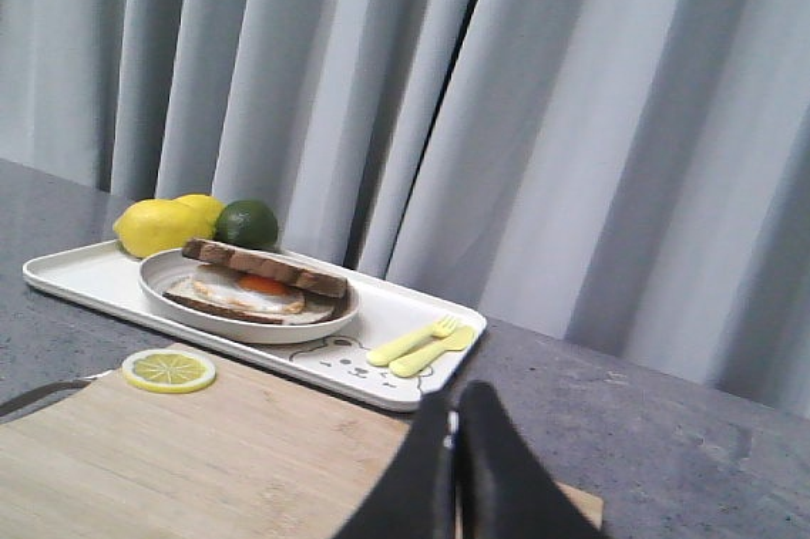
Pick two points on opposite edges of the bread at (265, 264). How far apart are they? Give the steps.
Physical span ≈ 14.2 cm
Opposite edges: (187, 243), (346, 287)
Span in pixels = sqrt((346 - 187)^2 + (287 - 243)^2) = 165 px
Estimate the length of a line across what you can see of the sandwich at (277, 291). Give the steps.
Physical span ≈ 13.9 cm
Opposite edges: (191, 273), (345, 305)
Span in pixels = sqrt((345 - 191)^2 + (305 - 273)^2) = 157 px
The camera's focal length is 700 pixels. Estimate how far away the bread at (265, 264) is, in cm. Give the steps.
Depth = focal length * physical span / span in pixels = 700 * 14.2 / 165 = 60.2 cm
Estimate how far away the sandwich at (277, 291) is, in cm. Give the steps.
Depth = focal length * physical span / span in pixels = 700 * 13.9 / 157 = 62.0 cm
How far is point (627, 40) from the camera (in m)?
0.743
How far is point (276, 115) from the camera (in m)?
0.884
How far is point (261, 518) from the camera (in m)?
0.359
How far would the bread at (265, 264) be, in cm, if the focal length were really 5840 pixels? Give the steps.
Depth = focal length * physical span / span in pixels = 5840 * 14.2 / 165 = 502.6 cm
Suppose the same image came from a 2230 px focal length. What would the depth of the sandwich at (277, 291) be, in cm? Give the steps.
Depth = focal length * physical span / span in pixels = 2230 * 13.9 / 157 = 197.4 cm
